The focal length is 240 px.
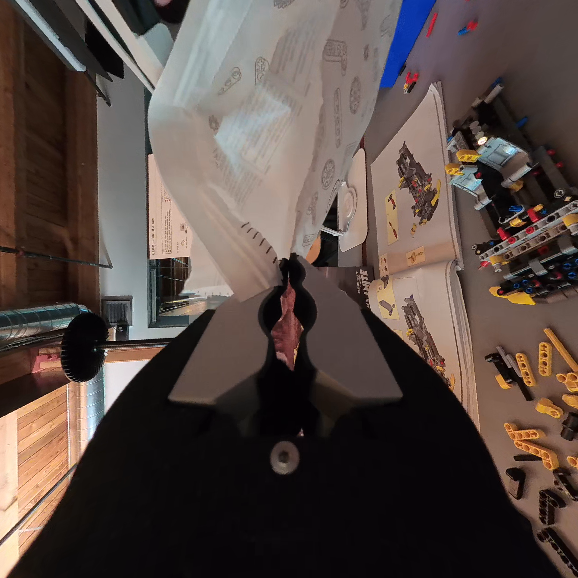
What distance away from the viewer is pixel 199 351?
7.8 cm

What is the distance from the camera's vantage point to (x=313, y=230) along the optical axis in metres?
0.165

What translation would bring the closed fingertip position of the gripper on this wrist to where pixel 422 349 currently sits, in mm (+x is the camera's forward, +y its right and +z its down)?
(229, 210, 110)

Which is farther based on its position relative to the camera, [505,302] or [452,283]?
[452,283]

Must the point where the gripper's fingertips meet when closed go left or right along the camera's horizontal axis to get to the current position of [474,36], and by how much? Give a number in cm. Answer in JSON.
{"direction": "right", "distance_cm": 22.4}

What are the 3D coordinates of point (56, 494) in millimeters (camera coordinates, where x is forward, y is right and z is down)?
(3113, -2985, 2634)

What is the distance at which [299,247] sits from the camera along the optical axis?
0.511 feet

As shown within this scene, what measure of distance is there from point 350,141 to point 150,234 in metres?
0.638

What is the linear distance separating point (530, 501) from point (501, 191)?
0.312 meters

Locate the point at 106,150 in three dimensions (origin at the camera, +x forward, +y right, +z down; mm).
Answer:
(3622, -2727, -2062)

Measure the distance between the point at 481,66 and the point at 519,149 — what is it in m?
0.143

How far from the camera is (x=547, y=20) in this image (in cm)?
22.2

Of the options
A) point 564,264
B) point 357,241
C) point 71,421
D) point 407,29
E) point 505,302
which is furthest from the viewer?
point 71,421

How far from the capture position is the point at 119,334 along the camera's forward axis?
138.32 inches

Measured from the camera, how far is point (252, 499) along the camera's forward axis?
0.145 ft

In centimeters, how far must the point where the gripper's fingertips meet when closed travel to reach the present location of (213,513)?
12.3

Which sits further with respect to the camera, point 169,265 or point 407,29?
point 169,265

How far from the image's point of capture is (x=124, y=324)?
11.695ft

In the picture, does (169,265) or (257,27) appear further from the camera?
(169,265)

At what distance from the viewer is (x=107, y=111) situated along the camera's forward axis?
362.0 centimetres

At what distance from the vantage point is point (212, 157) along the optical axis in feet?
0.373

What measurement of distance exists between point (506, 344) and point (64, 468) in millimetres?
5158

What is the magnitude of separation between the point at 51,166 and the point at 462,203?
4730 millimetres

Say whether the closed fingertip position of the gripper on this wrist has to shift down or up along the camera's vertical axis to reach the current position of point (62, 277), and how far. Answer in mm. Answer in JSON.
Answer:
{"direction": "up", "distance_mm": 142}

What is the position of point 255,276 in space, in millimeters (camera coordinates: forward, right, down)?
(109, -15, -5)

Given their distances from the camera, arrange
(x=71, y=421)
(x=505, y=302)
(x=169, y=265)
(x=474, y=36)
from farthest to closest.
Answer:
(x=169, y=265)
(x=71, y=421)
(x=474, y=36)
(x=505, y=302)

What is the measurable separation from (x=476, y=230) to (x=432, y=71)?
26.0 centimetres
